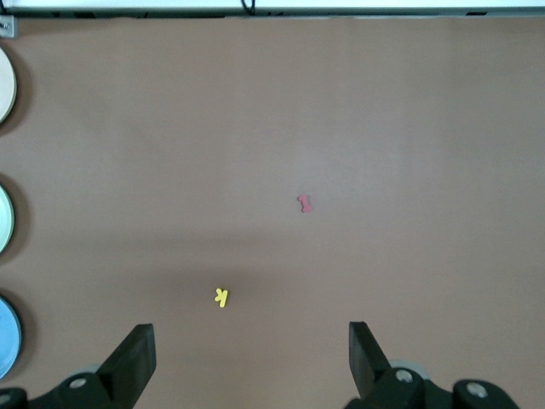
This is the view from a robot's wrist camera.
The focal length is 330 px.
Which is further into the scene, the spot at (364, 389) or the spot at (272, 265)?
spot at (272, 265)
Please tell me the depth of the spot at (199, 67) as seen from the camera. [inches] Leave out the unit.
24.9
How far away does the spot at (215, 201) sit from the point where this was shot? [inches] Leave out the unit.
25.1
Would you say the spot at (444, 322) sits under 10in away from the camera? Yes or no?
No
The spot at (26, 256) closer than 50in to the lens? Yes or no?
Yes
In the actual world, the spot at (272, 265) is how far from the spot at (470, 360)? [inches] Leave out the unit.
16.7
